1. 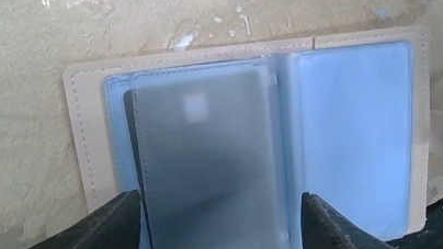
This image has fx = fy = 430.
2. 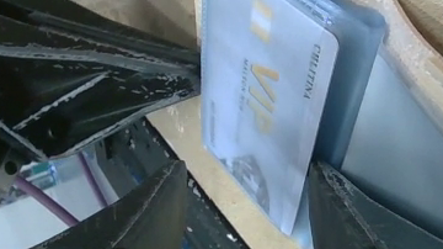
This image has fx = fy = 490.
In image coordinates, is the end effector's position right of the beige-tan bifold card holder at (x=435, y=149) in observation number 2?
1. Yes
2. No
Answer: 2
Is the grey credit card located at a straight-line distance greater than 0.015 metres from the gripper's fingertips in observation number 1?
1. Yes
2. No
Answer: 1
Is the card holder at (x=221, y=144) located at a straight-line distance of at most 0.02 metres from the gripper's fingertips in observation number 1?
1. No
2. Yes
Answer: 1
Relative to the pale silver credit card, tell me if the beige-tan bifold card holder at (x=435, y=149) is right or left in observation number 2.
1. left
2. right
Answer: 2
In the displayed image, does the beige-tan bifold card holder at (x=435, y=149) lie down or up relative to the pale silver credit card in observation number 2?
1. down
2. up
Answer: 1
